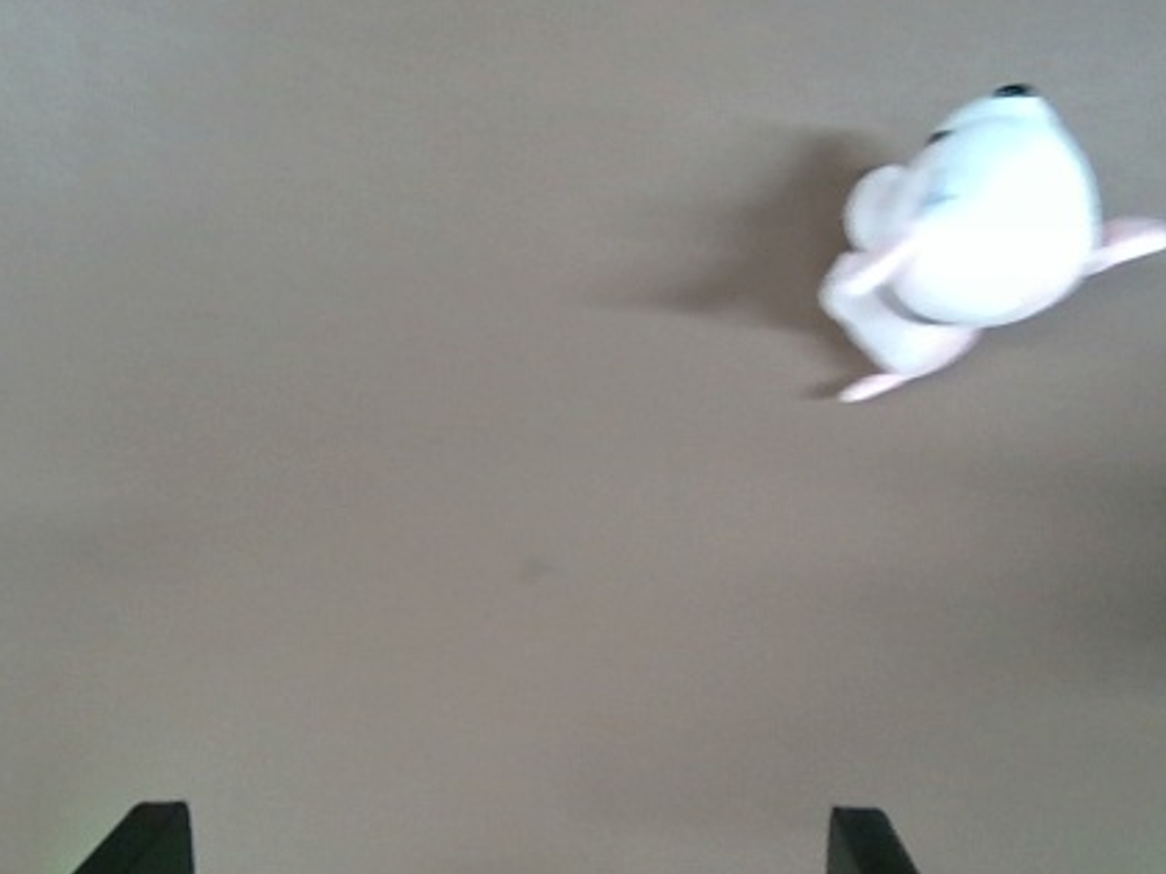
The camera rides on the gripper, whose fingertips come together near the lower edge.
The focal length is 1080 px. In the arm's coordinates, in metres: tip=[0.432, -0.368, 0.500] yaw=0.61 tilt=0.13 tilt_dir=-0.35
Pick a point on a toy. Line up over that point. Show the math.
Toy: at (978, 231)
Where the gripper would land: (496, 405)
Gap right in the image ≈ 0.225 m
Gap up in the image ≈ 0.097 m
Image right, in the arm's axes = (cos(yaw), sin(yaw)) = (cos(0.61), sin(0.61)) = (0.820, 0.573)
Image up, in the arm's axes = (-sin(yaw), cos(yaw)) = (-0.573, 0.820)
Move = gap right × image right + gap up × image up = 0.225 × (0.820, 0.573) + 0.097 × (-0.573, 0.820) = (0.129, 0.208) m
New position = tip + move = (0.432, -0.368) + (0.129, 0.208) = (0.561, -0.160) m
Distance to move = √(0.129² + 0.208²) = 0.245 m
Lined up to begin with (within 0.02 m)? 0.245 ≥ 0.02, so no
